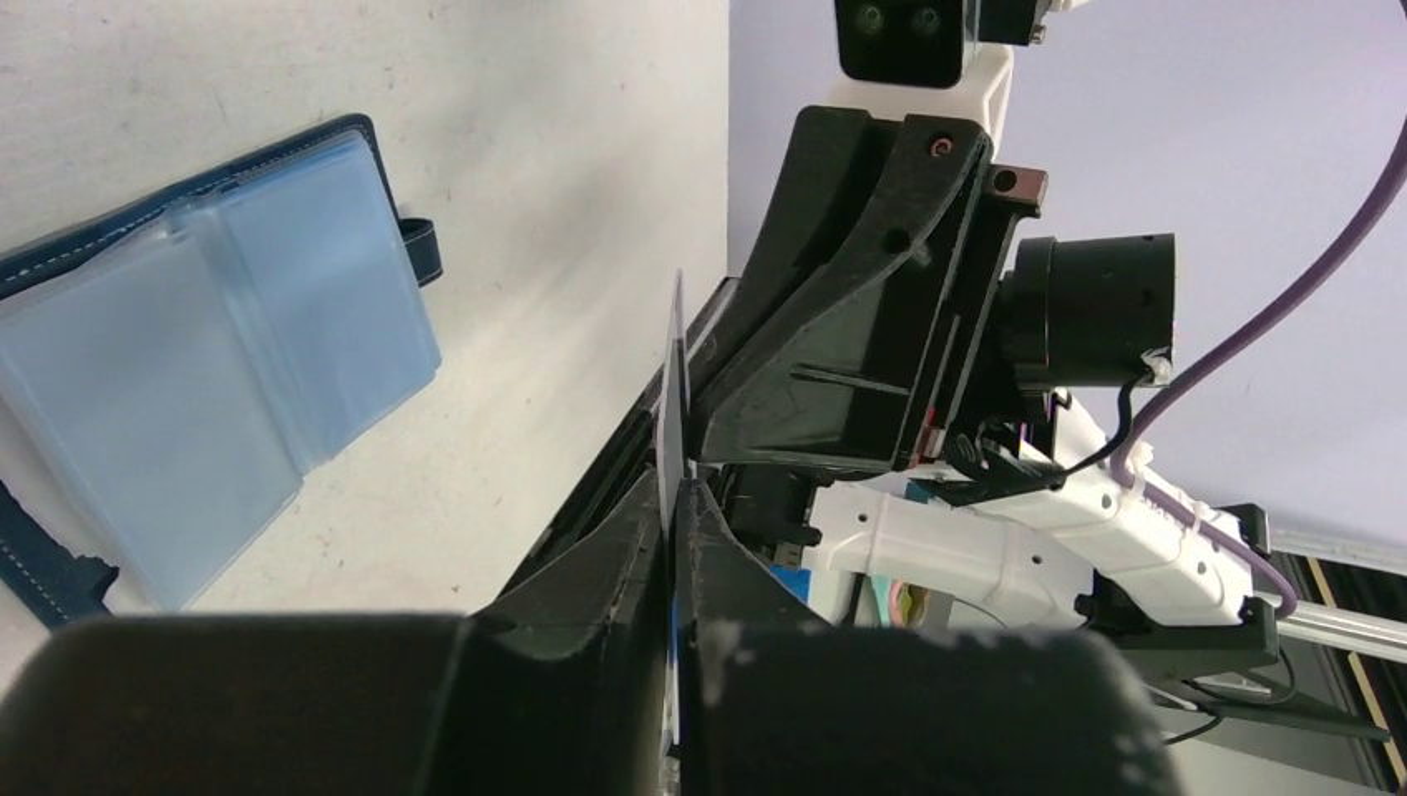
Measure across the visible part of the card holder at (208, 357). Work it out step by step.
Real span ≈ 13.2 cm
Edge pixels: (55, 478), (411, 240)
Apparent span = √((411 - 55)² + (478 - 240)²) = 428 px
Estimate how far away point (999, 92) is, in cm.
21.1
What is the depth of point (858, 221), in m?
0.192
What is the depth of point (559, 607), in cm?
7.9
